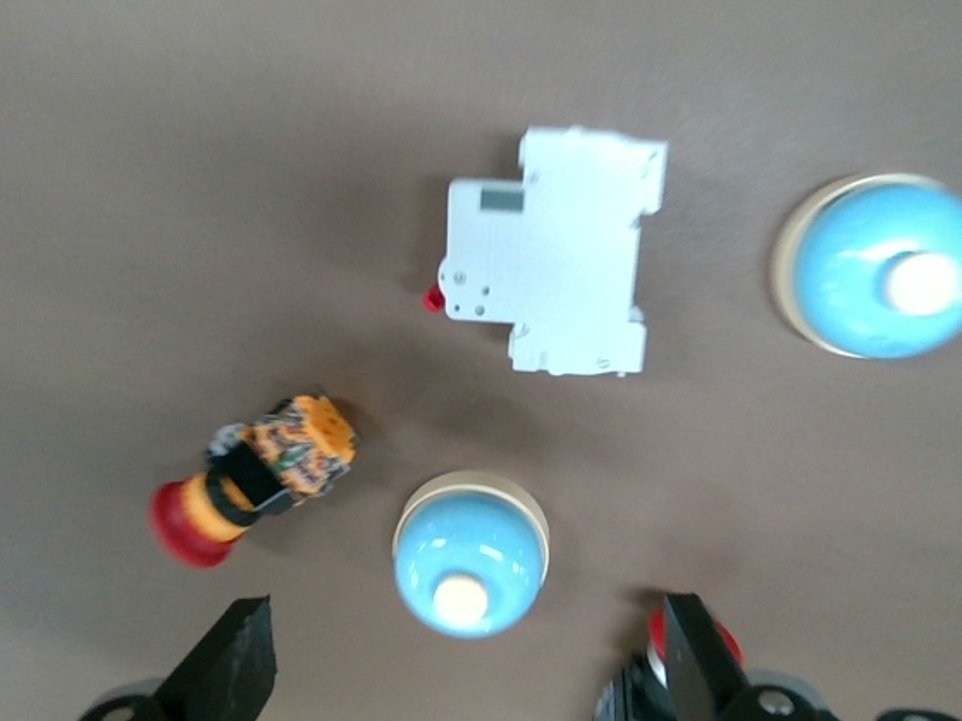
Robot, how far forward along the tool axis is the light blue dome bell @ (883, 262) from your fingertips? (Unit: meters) approximately 0.050 meters
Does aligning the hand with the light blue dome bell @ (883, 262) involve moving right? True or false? true
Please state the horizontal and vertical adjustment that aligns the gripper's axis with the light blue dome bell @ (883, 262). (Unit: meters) 0.127 meters to the right / 0.086 meters up
